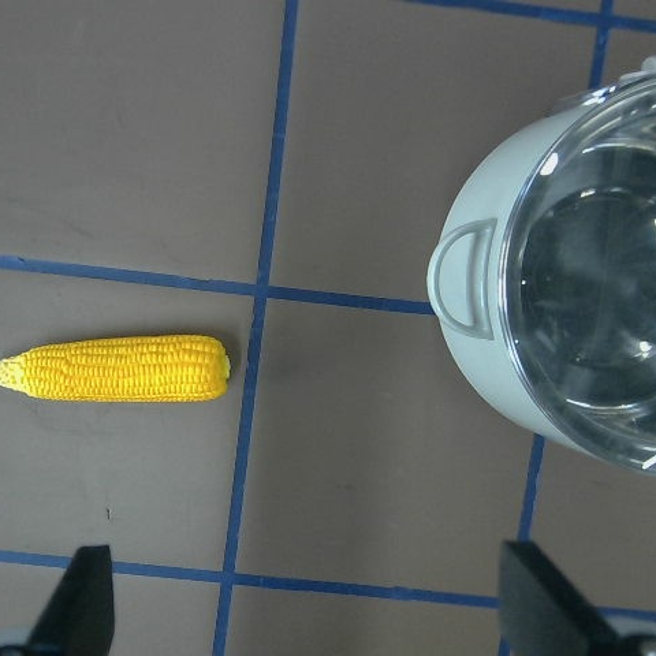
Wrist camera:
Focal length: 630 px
If the gripper and the corn were listed in the camera's left-to-right order, would the corn come last?
Answer: No.
Would 'it's to the left of the lid' be a correct hint for locating the corn in this photo?
Answer: Yes.
I want to add a text label beside the lid on its side away from the gripper. Should it go to the right or left of the lid?
Answer: Right.
